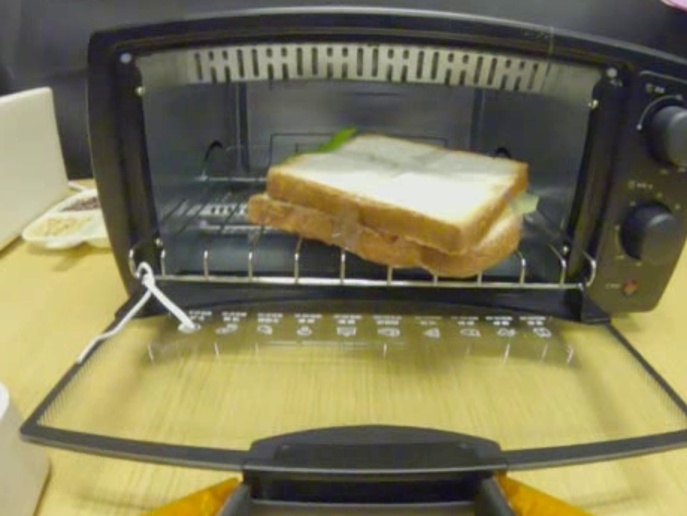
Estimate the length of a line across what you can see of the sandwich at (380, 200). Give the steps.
Real size ≈ 12.2 cm
Edge pixels: (268, 179), (519, 226)
Size in the image = sqrt((519 - 268)^2 + (226 - 179)^2) = 255 px
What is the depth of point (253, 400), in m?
0.22
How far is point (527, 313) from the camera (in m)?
0.29
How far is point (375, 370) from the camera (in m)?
0.25
